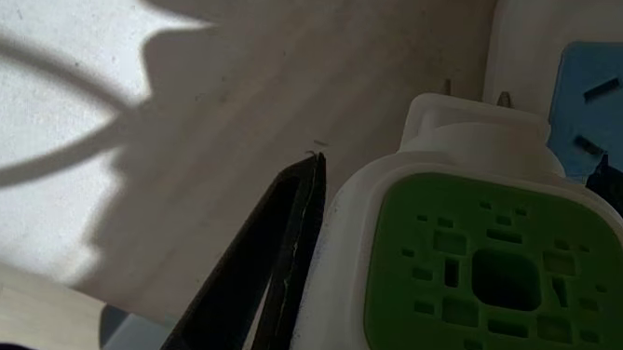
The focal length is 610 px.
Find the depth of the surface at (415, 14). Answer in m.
0.145
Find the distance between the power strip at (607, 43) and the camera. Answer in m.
0.130
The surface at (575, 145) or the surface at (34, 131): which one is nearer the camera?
surface at (575, 145)
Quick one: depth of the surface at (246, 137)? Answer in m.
0.163
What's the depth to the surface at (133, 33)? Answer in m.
0.150
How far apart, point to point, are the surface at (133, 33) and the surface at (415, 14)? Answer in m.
0.066
